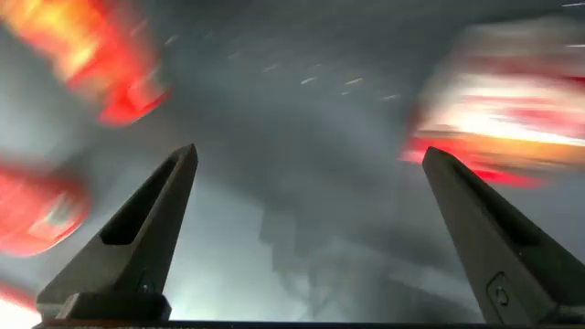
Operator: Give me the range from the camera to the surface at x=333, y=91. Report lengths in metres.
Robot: 0.346 metres
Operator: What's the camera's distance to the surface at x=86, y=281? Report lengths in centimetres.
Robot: 6.7 centimetres
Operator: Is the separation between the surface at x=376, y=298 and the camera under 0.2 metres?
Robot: no
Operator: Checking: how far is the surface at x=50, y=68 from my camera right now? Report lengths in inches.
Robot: 13.5 inches
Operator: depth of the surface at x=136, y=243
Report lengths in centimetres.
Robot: 7.6 centimetres
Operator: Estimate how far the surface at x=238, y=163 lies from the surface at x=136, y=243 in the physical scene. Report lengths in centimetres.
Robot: 24.4 centimetres
